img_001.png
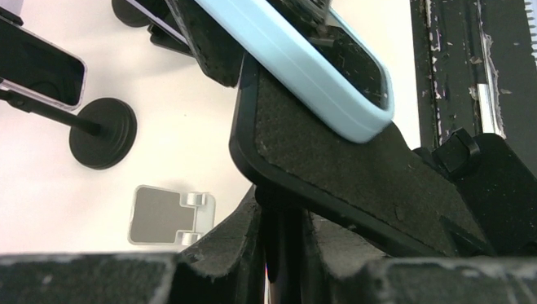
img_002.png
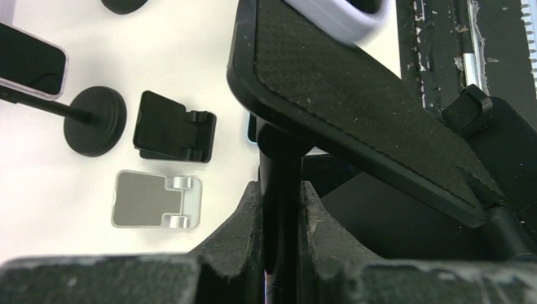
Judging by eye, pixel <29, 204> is 58.7 cm from the camera.
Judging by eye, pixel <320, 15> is 11.9 cm from the camera.
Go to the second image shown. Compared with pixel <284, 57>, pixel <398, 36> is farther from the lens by 32.1 cm.
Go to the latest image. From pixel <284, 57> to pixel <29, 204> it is 63.4 cm.
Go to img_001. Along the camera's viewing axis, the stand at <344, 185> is 8.8 cm out.
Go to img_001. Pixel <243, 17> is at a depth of 8.9 cm.
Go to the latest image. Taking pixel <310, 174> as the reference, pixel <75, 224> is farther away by 12.7 cm.
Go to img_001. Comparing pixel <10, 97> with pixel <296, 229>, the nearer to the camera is pixel <296, 229>.
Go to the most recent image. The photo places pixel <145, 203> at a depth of 42.5 cm.
